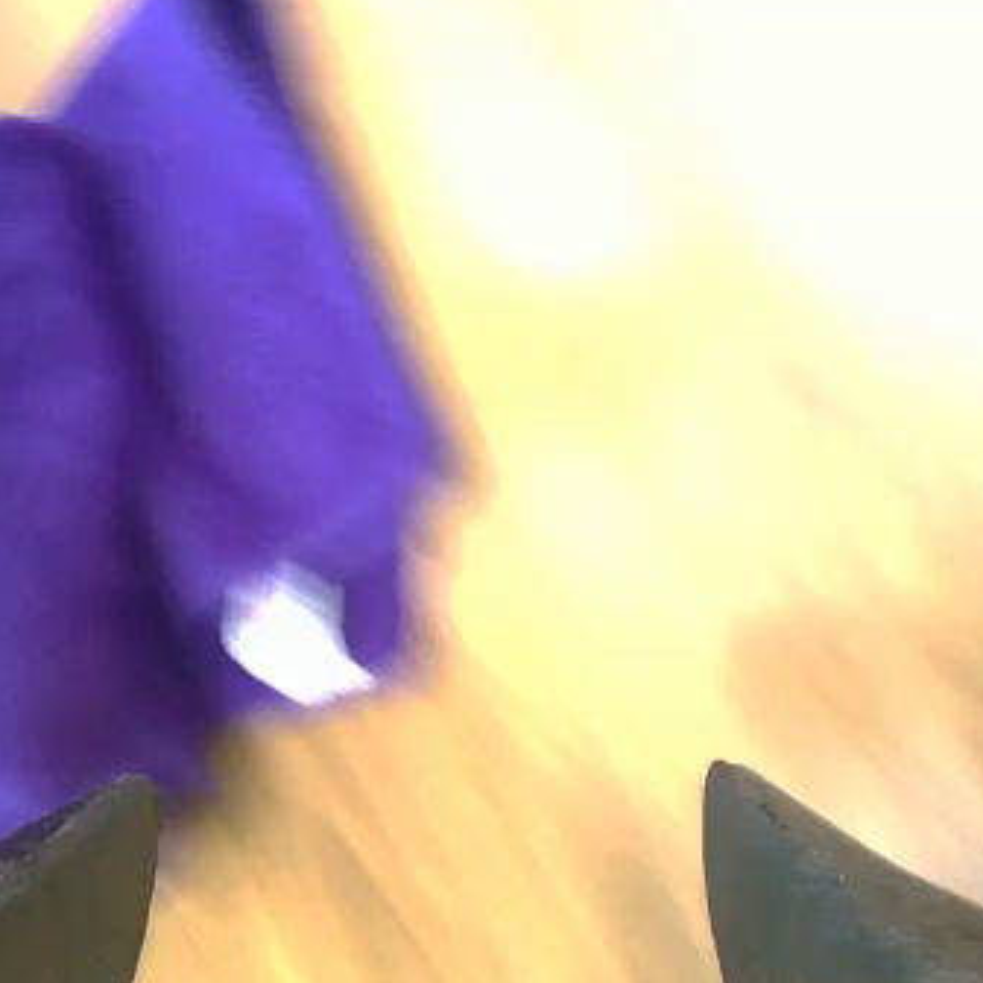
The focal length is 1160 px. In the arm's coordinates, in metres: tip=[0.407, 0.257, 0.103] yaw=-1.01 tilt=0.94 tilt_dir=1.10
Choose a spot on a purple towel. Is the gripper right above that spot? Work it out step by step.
Purple towel: pixel (185, 413)
Going straight down, the gripper lands at: (677, 715)
Gap right in the picture ≈ -0.110 m
Gap up in the picture ≈ 0.060 m
Picture right, in the arm's axes = (cos(yaw), sin(yaw)) = (cos(-1.01), sin(-1.01)) = (0.532, -0.847)
Picture up, in the arm's axes = (-sin(yaw), cos(yaw)) = (0.847, 0.532)
Move = gap right · picture right + gap up · picture up = -0.110 · (0.532, -0.847) + 0.060 · (0.847, 0.532) = (-0.008, 0.125) m
New position = tip + move = (0.407, 0.257) + (-0.008, 0.125) = (0.399, 0.382) m
Length of the move = √((-0.008)² + 0.125²) = 0.125 m
Lined up (within 0.02 m)? 0.125 ≥ 0.02, so no
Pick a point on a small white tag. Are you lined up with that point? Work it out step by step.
Small white tag: pixel (282, 633)
Going straight down, the gripper lands at: (677, 715)
Gap right in the picture ≈ -0.089 m
Gap up in the picture ≈ 0.012 m
Picture right, in the arm's axes = (cos(yaw), sin(yaw)) = (cos(-1.01), sin(-1.01)) = (0.532, -0.847)
Picture up, in the arm's axes = (-sin(yaw), cos(yaw)) = (0.847, 0.532)
Move = gap right · picture right + gap up · picture up = -0.089 · (0.532, -0.847) + 0.012 · (0.847, 0.532) = (-0.037, 0.082) m
New position = tip + move = (0.407, 0.257) + (-0.037, 0.082) = (0.370, 0.339) m
Length of the move = √((-0.037)² + 0.082²) = 0.090 m
Lined up (within 0.02 m)? 0.090 ≥ 0.02, so no
